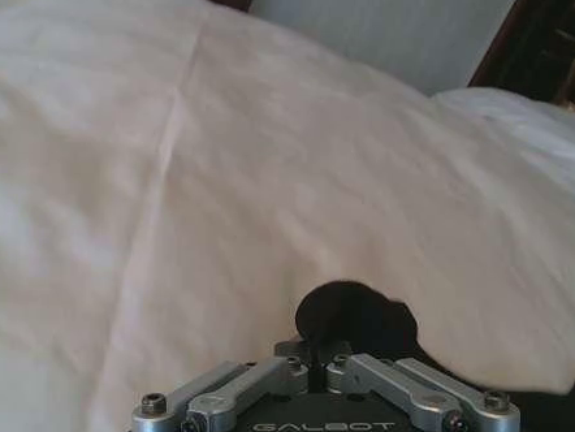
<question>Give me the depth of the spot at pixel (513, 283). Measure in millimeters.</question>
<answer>Estimated at 439 millimeters.</answer>
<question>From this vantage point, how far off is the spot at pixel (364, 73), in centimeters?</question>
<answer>Roughly 112.8 centimeters.</answer>
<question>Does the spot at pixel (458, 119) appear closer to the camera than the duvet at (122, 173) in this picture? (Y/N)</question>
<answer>N.</answer>
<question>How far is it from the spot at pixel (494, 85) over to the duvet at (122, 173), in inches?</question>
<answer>Around 133.8 inches.</answer>
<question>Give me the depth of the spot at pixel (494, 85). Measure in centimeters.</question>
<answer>It's roughly 330.7 centimeters from the lens.</answer>
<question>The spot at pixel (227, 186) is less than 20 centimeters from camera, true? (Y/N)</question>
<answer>N.</answer>
